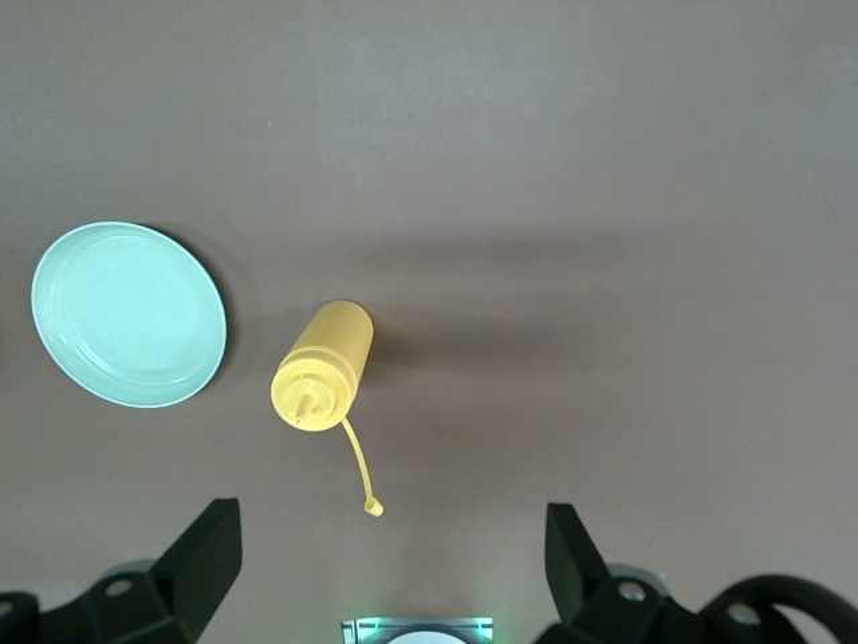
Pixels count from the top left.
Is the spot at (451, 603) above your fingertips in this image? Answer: No.
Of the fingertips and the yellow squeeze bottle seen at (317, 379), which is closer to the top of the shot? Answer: The yellow squeeze bottle seen at (317, 379) is nearer the top of the shot than the fingertips.
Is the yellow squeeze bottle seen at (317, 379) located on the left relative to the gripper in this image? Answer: yes
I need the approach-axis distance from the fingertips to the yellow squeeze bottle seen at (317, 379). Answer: About 22.0 centimeters, forward only.
